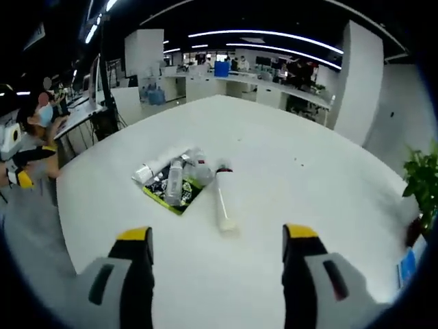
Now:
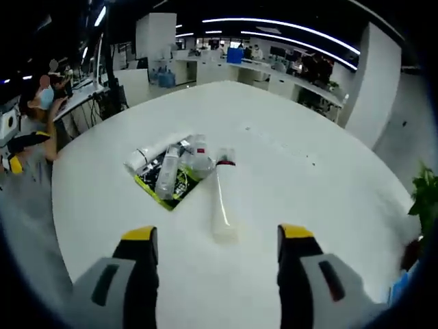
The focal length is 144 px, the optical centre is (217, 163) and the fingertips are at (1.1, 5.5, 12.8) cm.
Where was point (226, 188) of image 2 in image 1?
[226, 191]
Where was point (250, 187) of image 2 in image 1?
[247, 190]
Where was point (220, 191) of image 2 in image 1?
[221, 195]
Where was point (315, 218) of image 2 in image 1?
[312, 213]
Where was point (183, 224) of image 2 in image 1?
[192, 226]
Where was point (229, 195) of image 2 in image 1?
[229, 197]
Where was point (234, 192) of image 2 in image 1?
[234, 193]
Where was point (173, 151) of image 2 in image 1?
[177, 163]
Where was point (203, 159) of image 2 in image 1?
[204, 169]
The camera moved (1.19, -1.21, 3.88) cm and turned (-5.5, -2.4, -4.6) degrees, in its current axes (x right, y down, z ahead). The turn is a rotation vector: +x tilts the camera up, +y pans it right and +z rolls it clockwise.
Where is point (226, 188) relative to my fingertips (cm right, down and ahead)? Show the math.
Match in image 1: (226, 191)
Lens distortion: too large to triangulate
Depth: about 22.6 cm
Right of the camera = (x - centre x) * depth / focal length = (226 - 217) * 22.6 / 144 = 1.4 cm
Down from the camera = (y - centre y) * depth / focal length = (188 - 163) * 22.6 / 144 = 3.9 cm
From the fingertips = (right, down, depth) - fingertips = (1.4, 3.9, 22.6) - (1.1, 5.5, 12.8) = (0.3, -1.6, 9.8) cm
Between the fingers? no
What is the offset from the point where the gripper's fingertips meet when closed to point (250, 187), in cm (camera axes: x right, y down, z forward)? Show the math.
Match in image 1: (247, 190)
Lens distortion: small
Without the rotation = (247, 190) rotated by (5.5, 2.4, 4.6) degrees = (251, 179)
Disparity in y = 179 - 187 = -8 px, too small to triangulate
Depth: about 27.2 cm
Right of the camera = (x - centre x) * depth / focal length = (250 - 217) * 27.2 / 144 = 6.2 cm
Down from the camera = (y - centre y) * depth / focal length = (187 - 163) * 27.2 / 144 = 4.5 cm
From the fingertips = (right, down, depth) - fingertips = (6.2, 4.5, 27.2) - (1.1, 5.5, 12.8) = (5.1, -1.0, 14.4) cm
Between the fingers? no
